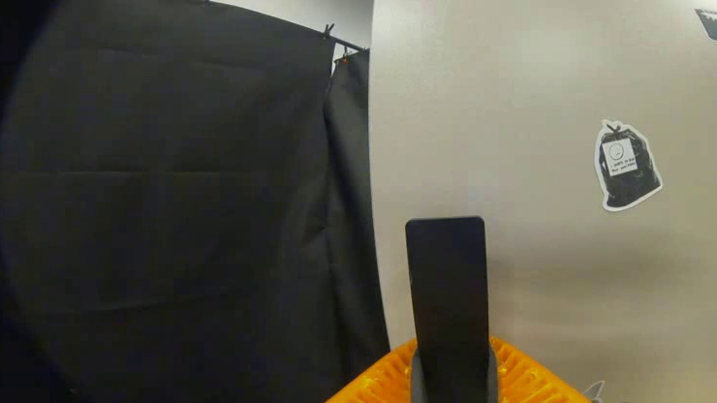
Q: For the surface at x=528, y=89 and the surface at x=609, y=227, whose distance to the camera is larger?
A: Measured from the camera, the farther of the surface at x=528, y=89 and the surface at x=609, y=227 is the surface at x=528, y=89.
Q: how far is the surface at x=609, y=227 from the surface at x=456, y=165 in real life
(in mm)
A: In the real scene, the surface at x=456, y=165 and the surface at x=609, y=227 are separated by 91 mm, point to point.
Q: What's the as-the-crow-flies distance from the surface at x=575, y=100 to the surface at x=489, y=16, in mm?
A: As the crow flies, the surface at x=575, y=100 to the surface at x=489, y=16 is 84 mm.
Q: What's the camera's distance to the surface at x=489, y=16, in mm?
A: Seen from the camera, the surface at x=489, y=16 lies at a depth of 148 mm.
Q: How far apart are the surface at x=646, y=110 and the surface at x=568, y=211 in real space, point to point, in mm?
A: The distance from the surface at x=646, y=110 to the surface at x=568, y=211 is 78 mm.
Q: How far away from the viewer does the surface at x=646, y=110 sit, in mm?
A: Relative to the camera, the surface at x=646, y=110 sits at a depth of 100 mm.
